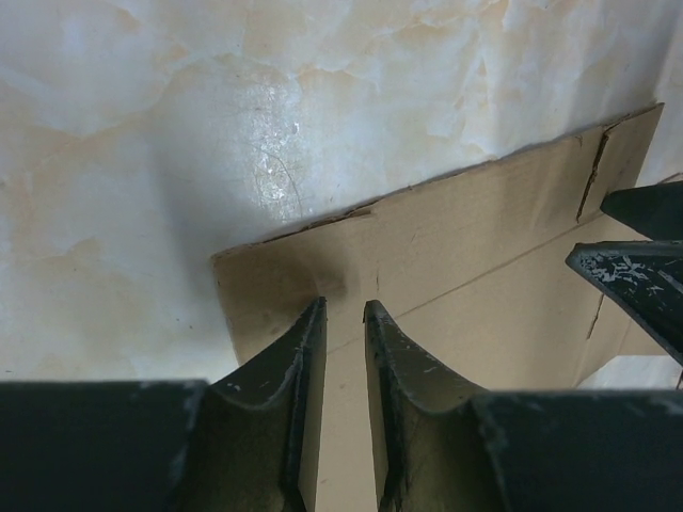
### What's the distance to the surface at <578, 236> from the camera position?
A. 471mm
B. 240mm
B

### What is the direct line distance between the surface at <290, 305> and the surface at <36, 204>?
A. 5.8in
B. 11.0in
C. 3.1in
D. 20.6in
C

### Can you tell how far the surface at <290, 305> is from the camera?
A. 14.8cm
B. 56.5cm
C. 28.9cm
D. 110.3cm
A

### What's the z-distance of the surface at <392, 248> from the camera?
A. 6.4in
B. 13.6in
A

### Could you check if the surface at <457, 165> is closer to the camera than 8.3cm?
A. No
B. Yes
A

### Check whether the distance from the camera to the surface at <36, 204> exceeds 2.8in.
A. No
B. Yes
B

